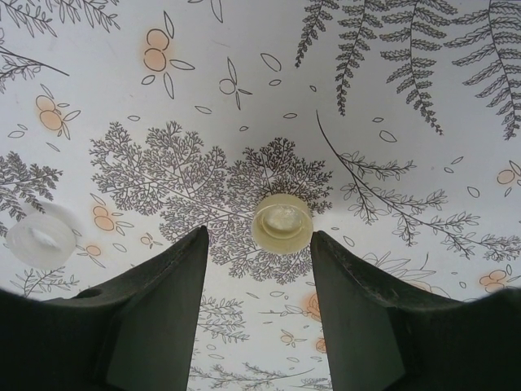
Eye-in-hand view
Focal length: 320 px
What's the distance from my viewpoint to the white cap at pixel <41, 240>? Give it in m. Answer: Estimated at 0.175 meters.
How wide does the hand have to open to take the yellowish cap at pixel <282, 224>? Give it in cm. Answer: I'd say 3.0 centimeters.
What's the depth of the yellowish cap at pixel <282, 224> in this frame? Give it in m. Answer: The depth is 0.161 meters.
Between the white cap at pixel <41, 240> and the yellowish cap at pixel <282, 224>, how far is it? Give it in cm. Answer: Around 13.4 centimeters, point to point.
